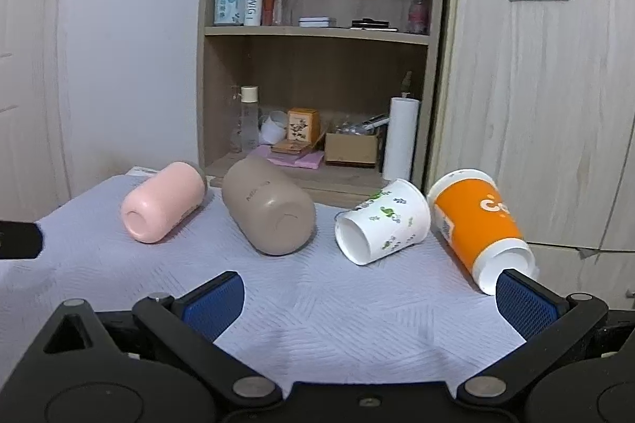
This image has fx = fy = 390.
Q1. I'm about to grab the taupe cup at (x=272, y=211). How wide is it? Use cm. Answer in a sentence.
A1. I'd say 7.1 cm.

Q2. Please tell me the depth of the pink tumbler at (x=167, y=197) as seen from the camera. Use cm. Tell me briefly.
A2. Estimated at 37.5 cm.

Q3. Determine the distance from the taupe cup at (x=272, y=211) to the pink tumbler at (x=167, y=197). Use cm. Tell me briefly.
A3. Estimated: 12.5 cm.

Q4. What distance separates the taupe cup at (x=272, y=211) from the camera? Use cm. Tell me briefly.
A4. Roughly 35.8 cm from the viewpoint.

